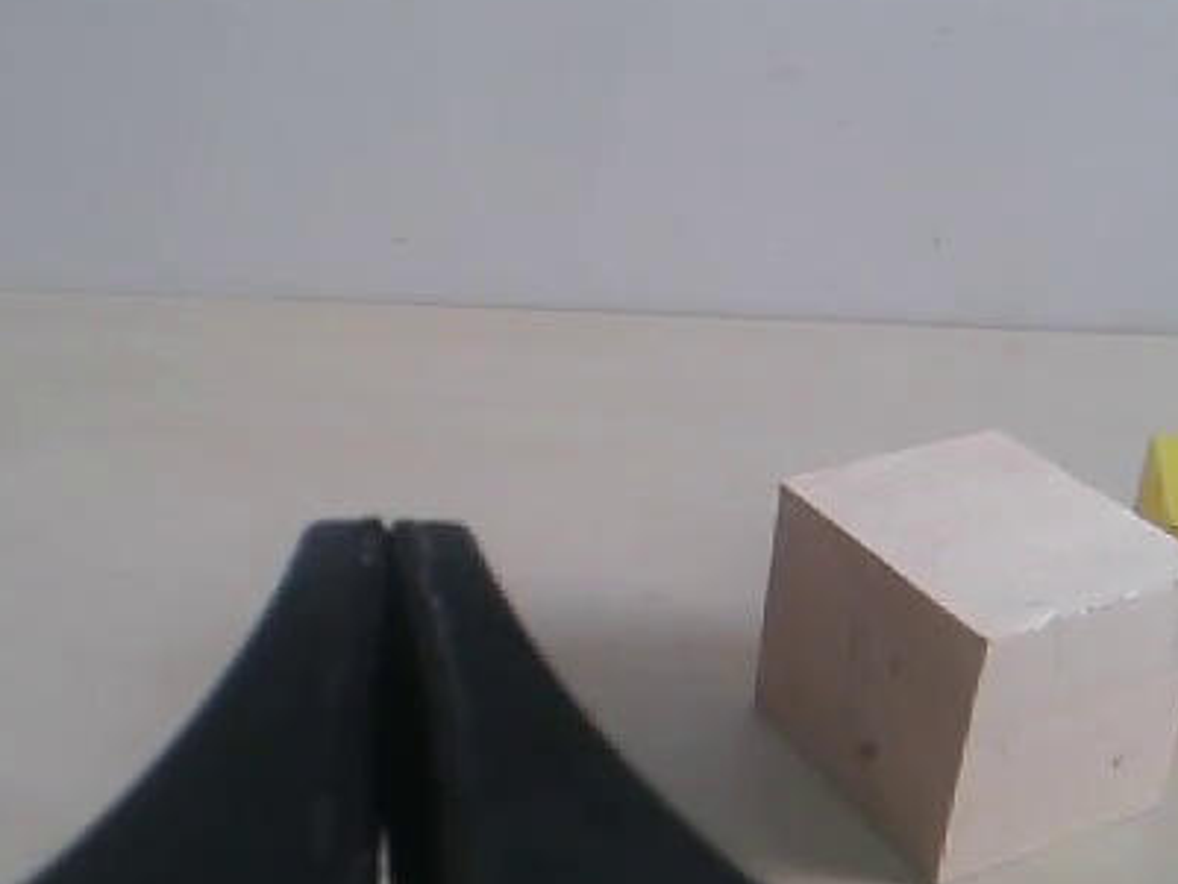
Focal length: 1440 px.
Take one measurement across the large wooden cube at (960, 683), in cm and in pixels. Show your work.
Physical span ≈ 12.4 cm
Opposite edges: (911, 867), (1025, 448)
Apparent span = √((1025 - 911)² + (867 - 448)²) = 434 px
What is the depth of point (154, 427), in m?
0.593
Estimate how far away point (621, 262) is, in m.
0.699
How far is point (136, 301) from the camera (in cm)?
70.8
